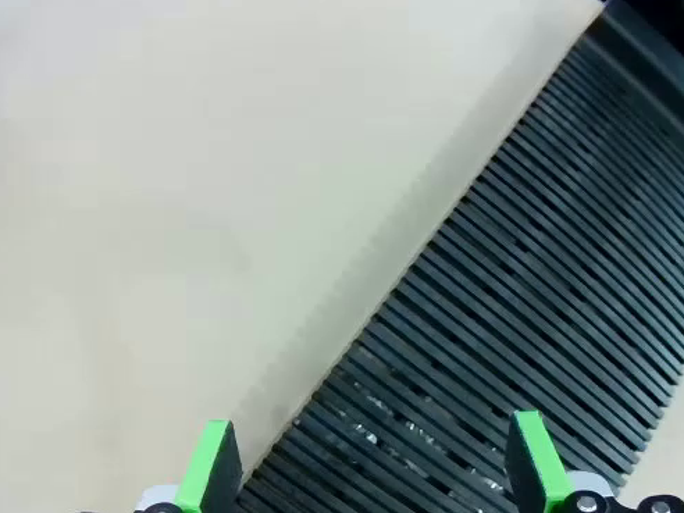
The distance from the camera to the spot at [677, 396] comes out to 258mm.
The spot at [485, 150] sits 286mm from the camera.
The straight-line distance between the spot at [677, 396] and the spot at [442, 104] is 236mm.
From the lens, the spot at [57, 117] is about 263mm away.
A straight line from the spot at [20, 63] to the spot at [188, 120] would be 137mm long.
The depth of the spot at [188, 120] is 270mm.
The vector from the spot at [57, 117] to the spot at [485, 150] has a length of 259mm.
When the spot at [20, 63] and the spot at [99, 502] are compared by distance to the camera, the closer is the spot at [99, 502].
